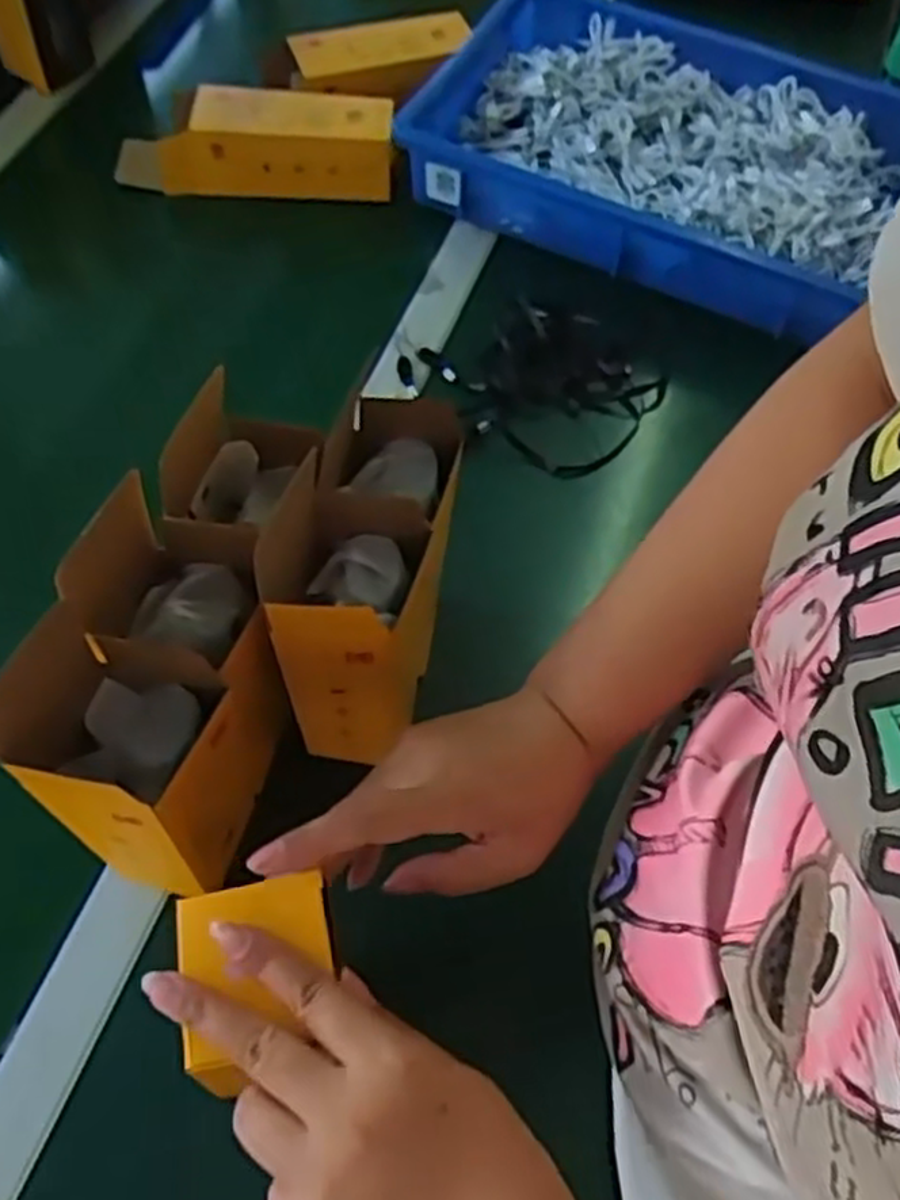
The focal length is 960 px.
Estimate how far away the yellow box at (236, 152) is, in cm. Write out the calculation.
Edge pixels: (123, 141), (393, 150)
True size ≈ 24.3 cm
Size in the image = √((393 − 123)² + (150 − 141)²) = 270 px
Distance from the camera = focal length × true size ÷ size in the image = 960 × 24.3 ÷ 270 = 86.4 cm
